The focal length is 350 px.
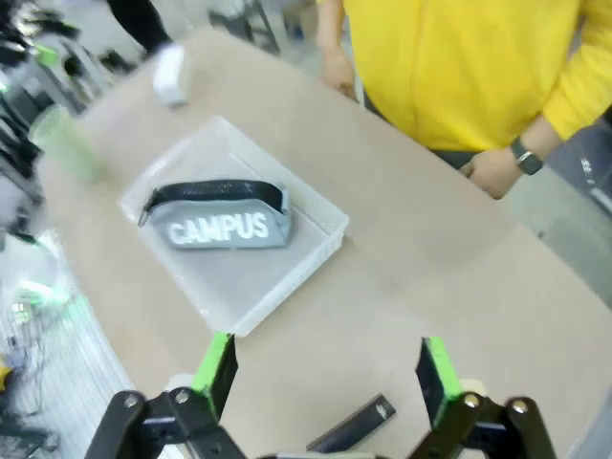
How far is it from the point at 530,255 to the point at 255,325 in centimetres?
42.0

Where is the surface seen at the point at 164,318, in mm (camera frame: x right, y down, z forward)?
(-218, 128, 492)

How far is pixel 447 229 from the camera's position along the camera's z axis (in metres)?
0.49

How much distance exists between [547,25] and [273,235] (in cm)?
47.0

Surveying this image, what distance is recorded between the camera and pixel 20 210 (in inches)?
68.06

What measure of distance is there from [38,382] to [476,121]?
1.92 metres

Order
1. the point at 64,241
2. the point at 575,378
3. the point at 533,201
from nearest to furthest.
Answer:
the point at 575,378
the point at 64,241
the point at 533,201

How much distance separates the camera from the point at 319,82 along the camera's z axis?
2.140 ft

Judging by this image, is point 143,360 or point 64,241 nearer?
point 143,360

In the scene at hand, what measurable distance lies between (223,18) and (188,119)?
1379 millimetres

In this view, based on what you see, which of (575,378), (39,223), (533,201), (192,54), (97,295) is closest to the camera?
(575,378)

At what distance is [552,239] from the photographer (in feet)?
4.13

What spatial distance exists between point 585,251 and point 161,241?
1628 millimetres

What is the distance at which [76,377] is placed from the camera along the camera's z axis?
118.7 cm

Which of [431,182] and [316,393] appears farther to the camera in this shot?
[431,182]

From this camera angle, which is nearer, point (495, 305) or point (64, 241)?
point (495, 305)

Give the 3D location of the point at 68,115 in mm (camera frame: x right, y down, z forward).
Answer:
(-455, -229, 523)

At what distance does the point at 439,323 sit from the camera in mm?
433

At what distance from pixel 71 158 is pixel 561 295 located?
2.940 feet

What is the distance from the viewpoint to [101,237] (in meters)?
0.57

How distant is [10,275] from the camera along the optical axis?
58.1 cm

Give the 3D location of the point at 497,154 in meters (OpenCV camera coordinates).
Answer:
(0.313, -0.133, 0.501)

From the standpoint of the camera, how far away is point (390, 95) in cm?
56.4
